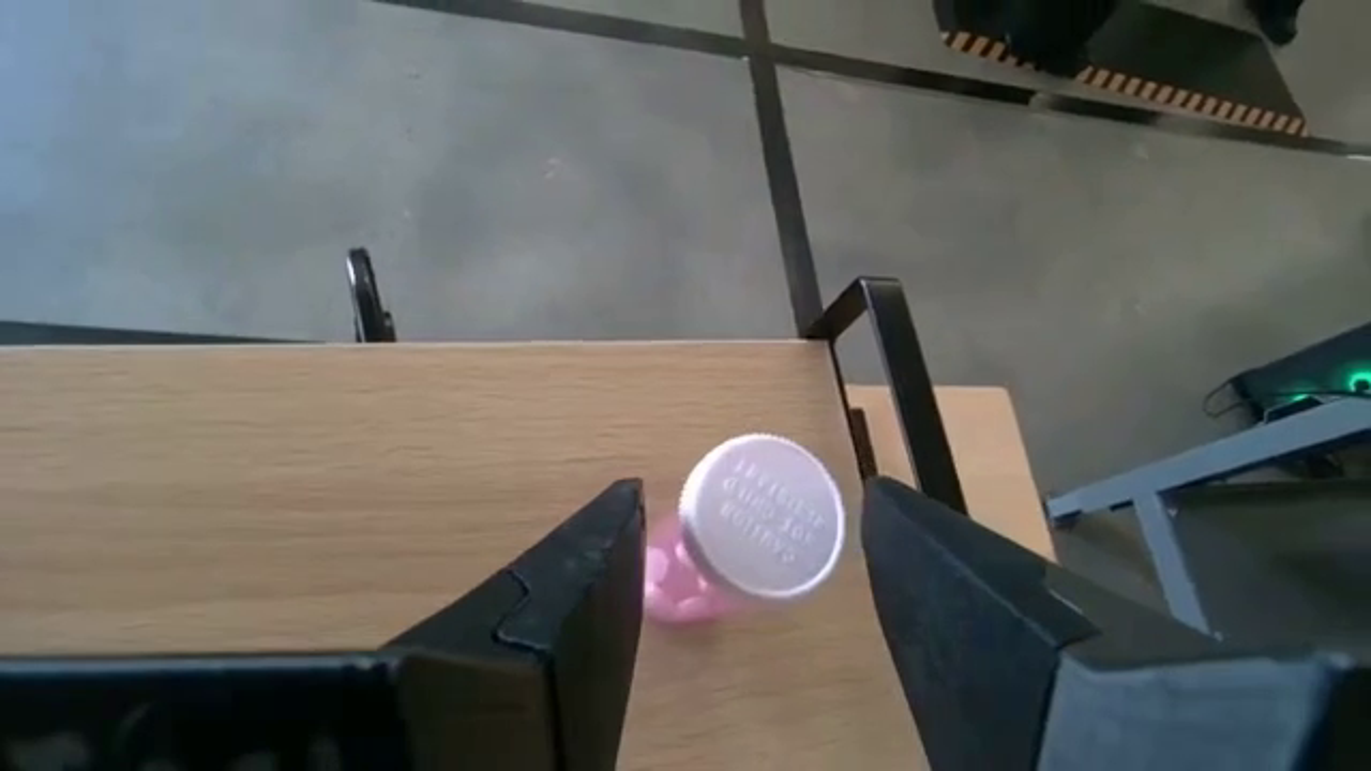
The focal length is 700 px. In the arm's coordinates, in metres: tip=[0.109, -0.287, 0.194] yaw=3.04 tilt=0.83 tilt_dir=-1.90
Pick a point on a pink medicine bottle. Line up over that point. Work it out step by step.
Pink medicine bottle: pixel (755, 525)
Going straight down, the gripper lands at: (767, 505)
Gap right in the image ≈ -0.003 m
Gap up in the image ≈ -0.003 m
Image right, in the arm's axes = (cos(yaw), sin(yaw)) = (cos(3.04), sin(3.04)) = (-0.995, 0.101)
Image up, in the arm's axes = (-sin(yaw), cos(yaw)) = (-0.101, -0.995)
Move = gap right × image right + gap up × image up = -0.003 × (-0.995, 0.101) + (-0.003) × (-0.101, -0.995) = (0.003, 0.003) m
New position = tip + move = (0.109, -0.287) + (0.003, 0.003) = (0.112, -0.284) m
Length of the move = √(0.003² + 0.003²) = 0.004 m
Lined up before the move (within 0.02 m)? 0.004 < 0.02, so yes
